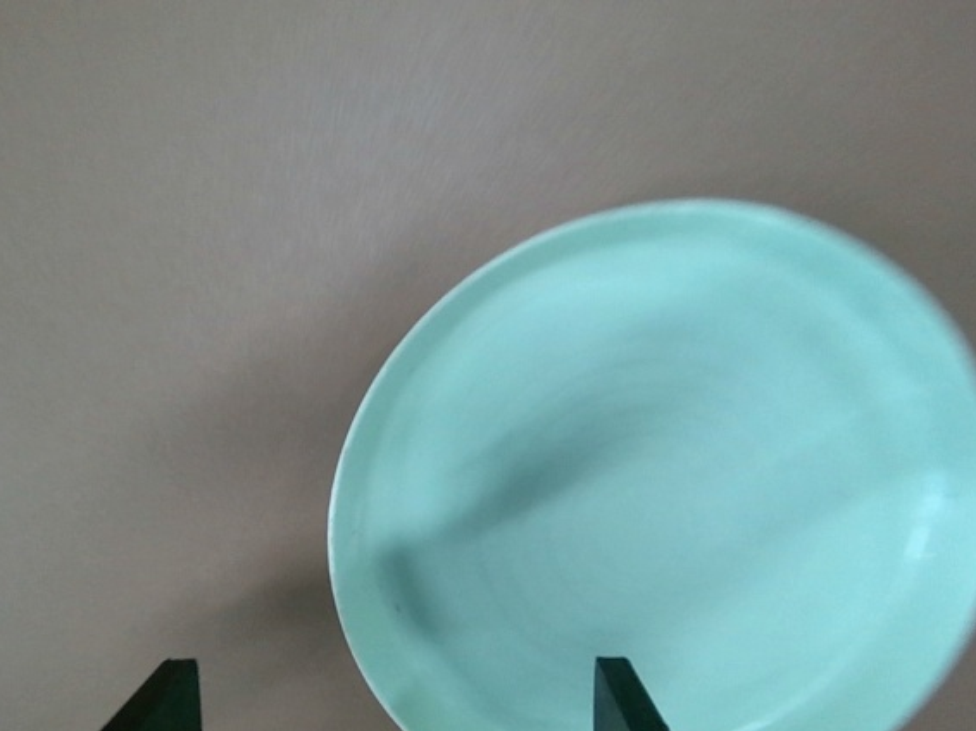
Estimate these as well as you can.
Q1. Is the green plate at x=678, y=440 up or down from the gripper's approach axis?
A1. up

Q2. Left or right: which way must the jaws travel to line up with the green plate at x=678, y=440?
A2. right

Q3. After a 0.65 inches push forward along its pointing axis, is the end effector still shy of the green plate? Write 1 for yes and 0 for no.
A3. 1

